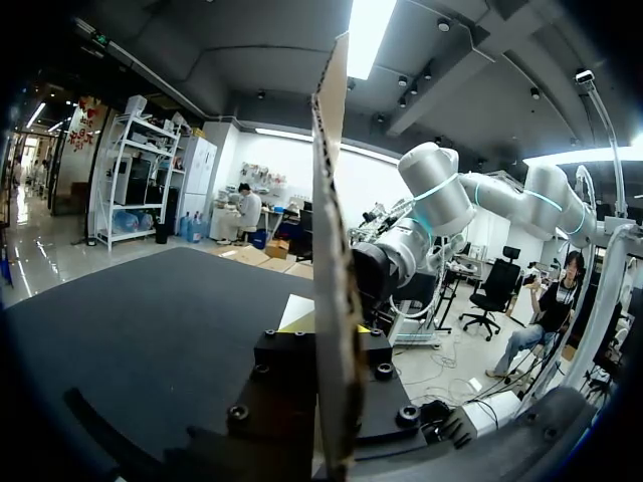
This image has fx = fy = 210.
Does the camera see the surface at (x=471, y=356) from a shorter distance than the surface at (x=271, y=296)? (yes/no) No.
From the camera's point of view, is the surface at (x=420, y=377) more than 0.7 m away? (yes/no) Yes.
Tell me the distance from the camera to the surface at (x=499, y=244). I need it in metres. Roughly 4.37 m.
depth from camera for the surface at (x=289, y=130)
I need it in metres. 4.46 m.
